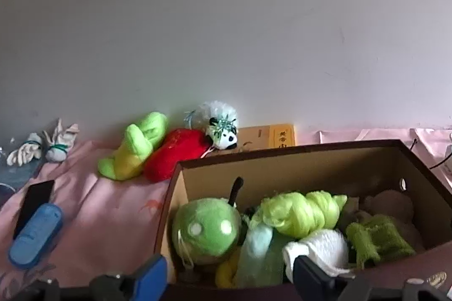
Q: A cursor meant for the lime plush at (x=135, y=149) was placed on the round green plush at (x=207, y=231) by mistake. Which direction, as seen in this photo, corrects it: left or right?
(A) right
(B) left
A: B
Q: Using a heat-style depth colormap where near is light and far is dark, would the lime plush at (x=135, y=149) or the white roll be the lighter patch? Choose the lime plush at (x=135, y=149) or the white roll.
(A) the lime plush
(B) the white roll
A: B
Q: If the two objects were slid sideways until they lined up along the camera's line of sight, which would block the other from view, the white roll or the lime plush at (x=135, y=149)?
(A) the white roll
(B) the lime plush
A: A
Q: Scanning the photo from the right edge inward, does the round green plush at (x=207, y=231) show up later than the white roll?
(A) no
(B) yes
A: B
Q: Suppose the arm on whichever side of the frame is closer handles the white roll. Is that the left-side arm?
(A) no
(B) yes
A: A
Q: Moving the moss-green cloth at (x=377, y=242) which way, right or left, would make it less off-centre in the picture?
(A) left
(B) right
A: A
